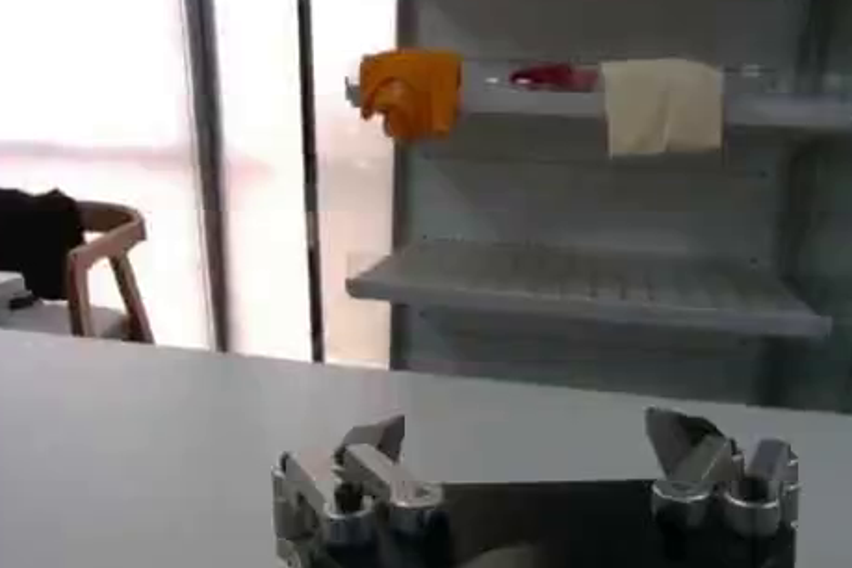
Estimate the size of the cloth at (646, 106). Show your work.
Actual size ≈ 19.4 cm
Edges: (605, 109), (722, 103)
Size in pixels = √((722 - 605)² + (109 - 103)²) = 117 px
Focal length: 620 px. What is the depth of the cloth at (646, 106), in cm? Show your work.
Depth = focal length × actual size / size in pixels = 620 × 19.4 / 117 = 102.8 cm
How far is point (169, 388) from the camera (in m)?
0.577
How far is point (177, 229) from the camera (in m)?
1.955
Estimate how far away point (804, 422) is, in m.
0.565
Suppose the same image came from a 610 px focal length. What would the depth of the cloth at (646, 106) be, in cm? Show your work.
Depth = focal length × actual size / size in pixels = 610 × 19.4 / 117 = 101.1 cm
